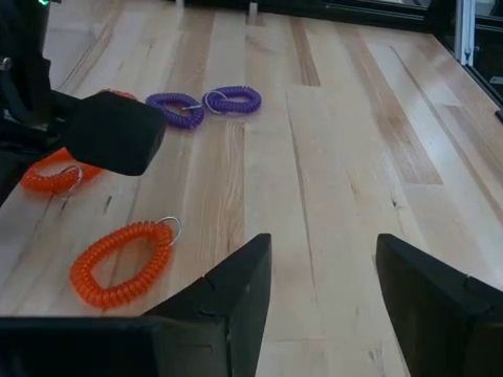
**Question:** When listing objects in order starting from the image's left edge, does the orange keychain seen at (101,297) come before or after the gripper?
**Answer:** Before.

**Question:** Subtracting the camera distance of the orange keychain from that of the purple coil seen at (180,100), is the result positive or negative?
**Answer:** Positive.

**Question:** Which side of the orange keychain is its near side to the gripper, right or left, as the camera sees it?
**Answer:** Right.

